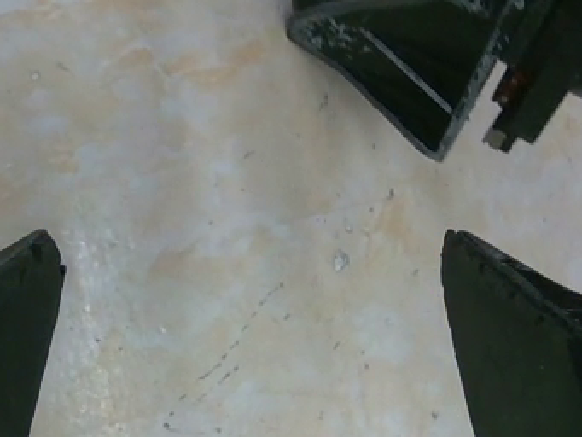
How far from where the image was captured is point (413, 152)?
313 millimetres

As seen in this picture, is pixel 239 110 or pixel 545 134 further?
pixel 545 134

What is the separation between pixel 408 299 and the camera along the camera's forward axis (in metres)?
0.305

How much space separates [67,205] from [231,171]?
64mm

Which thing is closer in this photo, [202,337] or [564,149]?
[202,337]

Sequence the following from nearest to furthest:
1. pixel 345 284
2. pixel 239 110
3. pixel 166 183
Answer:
1. pixel 166 183
2. pixel 239 110
3. pixel 345 284

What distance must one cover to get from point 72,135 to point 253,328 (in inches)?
3.76

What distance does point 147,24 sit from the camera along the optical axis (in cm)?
22.4

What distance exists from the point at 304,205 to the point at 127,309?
0.086 meters

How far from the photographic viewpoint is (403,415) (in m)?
0.298

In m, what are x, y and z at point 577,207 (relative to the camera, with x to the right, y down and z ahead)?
(0.172, -0.007, 0.411)

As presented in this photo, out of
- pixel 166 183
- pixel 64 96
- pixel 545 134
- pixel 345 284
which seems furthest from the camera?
pixel 545 134

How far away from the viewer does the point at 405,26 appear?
0.729 feet

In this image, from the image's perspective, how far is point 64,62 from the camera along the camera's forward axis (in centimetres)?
20.3

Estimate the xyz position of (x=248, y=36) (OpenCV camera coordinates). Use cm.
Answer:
(-1.7, -7.0, 25.3)

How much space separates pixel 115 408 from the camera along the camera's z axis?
0.689 ft

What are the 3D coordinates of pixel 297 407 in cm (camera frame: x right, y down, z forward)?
(0.2, 7.1, 25.9)

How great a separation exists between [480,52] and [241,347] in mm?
129

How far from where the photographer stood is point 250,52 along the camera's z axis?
25.3cm

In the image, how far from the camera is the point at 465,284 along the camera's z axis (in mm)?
138

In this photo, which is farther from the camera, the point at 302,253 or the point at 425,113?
the point at 302,253

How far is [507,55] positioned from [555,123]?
0.228m

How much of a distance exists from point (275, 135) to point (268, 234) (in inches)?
1.52
